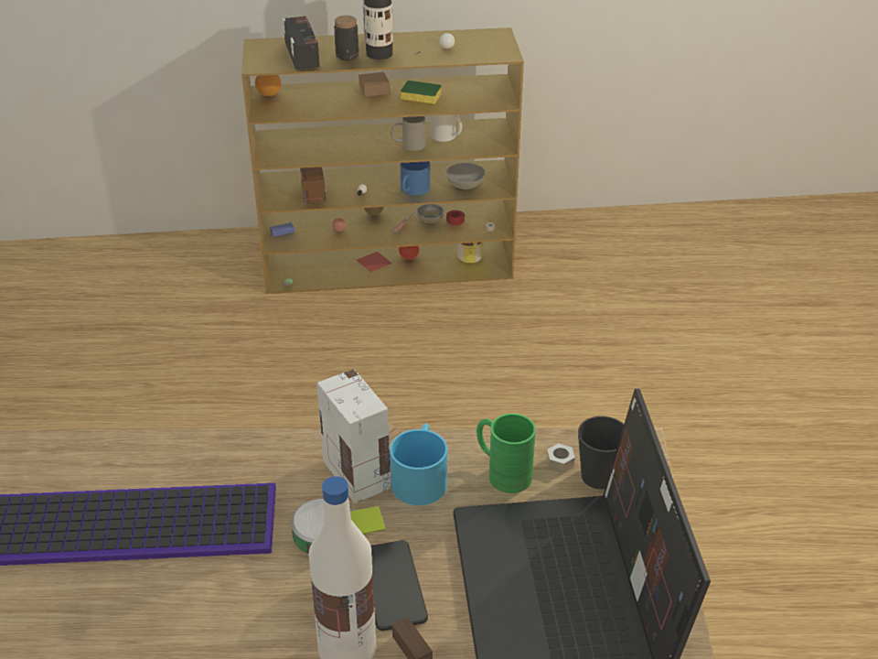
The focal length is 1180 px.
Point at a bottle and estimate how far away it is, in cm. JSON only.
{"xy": [342, 580], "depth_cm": 141.5}
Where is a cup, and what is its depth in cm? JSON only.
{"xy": [594, 440], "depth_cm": 179.5}
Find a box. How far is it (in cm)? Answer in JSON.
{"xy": [355, 434], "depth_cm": 167.5}
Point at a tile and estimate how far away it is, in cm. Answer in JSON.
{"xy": [368, 520], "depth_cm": 172.6}
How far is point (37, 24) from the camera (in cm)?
350.0
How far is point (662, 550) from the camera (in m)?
1.500
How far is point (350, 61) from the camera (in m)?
3.307
